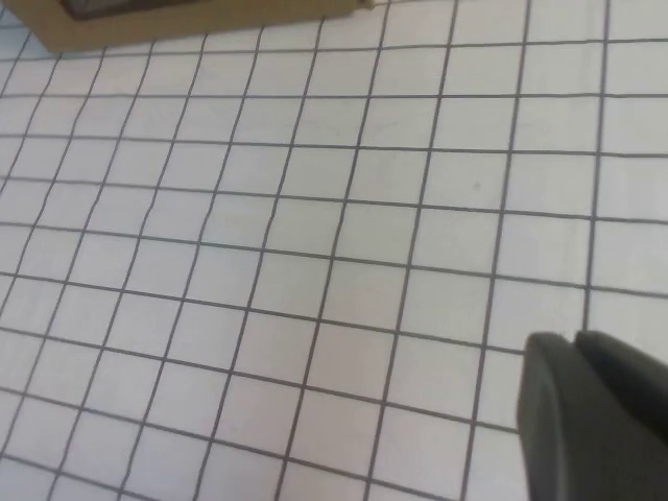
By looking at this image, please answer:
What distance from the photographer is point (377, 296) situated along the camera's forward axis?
0.38 meters

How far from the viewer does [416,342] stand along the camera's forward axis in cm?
35.8

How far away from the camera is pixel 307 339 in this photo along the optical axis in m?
0.38

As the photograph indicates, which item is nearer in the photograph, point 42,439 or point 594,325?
point 594,325

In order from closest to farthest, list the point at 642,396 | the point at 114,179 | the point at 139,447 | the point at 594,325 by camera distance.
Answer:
the point at 642,396 → the point at 594,325 → the point at 139,447 → the point at 114,179

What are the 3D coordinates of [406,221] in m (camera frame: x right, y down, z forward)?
(0.050, -0.022, 0.389)

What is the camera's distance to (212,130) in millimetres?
467

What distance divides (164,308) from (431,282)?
0.18m

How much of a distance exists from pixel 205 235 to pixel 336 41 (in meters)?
0.17

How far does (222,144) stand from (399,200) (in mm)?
144

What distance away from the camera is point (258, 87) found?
470 millimetres

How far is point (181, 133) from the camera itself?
47.5cm

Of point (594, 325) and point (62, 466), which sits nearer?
point (594, 325)

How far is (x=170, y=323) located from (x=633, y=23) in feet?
1.14

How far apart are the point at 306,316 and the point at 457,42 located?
21.3 cm

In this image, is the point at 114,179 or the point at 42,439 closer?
the point at 42,439

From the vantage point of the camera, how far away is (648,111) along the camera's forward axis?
36.7cm

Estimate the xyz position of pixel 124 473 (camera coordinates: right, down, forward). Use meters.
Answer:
(-0.121, 0.130, 0.384)

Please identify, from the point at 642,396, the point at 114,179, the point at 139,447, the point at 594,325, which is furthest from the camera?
the point at 114,179

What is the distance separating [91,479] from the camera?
1.276 ft

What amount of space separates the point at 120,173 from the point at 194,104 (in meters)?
0.08

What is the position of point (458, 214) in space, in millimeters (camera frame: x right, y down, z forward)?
(80, -26, 380)

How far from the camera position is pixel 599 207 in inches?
13.94
